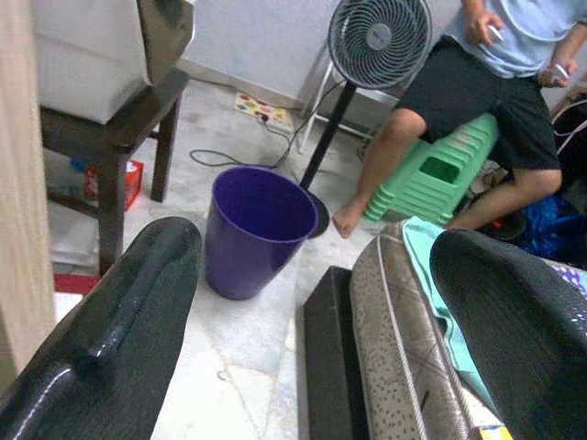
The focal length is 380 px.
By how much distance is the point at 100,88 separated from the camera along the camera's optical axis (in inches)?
25.47

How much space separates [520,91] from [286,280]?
1.012m

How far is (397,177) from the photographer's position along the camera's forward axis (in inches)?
56.69

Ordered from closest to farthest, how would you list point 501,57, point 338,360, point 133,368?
point 133,368, point 338,360, point 501,57

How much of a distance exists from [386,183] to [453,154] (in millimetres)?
266

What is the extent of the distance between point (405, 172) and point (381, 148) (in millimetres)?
228

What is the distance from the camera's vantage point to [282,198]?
1.049 m

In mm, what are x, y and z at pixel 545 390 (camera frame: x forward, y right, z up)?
(63, 43, -29)

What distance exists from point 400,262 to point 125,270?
0.759 meters

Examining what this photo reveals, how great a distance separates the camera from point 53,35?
581mm

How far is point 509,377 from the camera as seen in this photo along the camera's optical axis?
0.072m

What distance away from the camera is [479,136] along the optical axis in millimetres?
1336

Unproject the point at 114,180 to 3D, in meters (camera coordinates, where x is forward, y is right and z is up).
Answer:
(0.730, -0.351, 0.077)

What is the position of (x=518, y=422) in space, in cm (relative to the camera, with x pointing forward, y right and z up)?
(7.0, 4.3, -3.8)

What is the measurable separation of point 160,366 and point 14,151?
0.472 ft

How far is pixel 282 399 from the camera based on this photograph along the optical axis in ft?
2.920

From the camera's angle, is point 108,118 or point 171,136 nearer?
point 108,118

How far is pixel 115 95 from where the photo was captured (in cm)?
66.1

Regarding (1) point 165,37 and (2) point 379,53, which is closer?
(1) point 165,37

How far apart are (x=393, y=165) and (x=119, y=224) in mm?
895

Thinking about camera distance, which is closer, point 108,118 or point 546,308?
point 546,308

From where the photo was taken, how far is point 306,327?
1.040 meters

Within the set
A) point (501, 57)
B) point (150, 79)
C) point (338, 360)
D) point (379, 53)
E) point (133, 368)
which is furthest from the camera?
point (501, 57)
